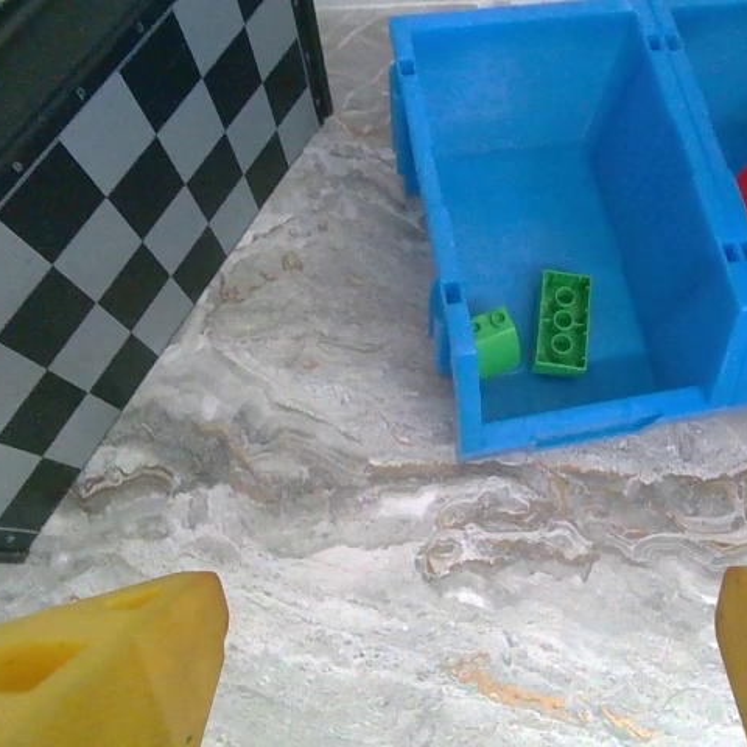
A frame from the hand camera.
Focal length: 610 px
1. how far till the fingertips are even with the green bricks at pixel (562, 322)
Answer in cm.
About 29.8 centimeters
2. can u tell if the green bricks at pixel (562, 322) is left or right of gripper
Right
